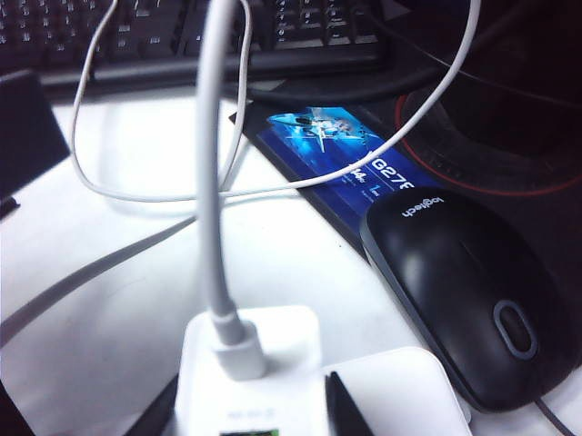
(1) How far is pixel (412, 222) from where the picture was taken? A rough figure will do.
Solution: 17 centimetres
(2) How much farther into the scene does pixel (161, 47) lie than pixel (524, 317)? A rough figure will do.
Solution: 12 centimetres
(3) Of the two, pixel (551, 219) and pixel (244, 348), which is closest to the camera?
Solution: pixel (244, 348)
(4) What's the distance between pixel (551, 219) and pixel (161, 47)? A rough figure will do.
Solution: 24 centimetres
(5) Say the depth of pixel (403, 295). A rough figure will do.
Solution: 16 centimetres
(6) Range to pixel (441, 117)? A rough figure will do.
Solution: 23 centimetres
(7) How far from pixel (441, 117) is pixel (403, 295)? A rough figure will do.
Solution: 12 centimetres
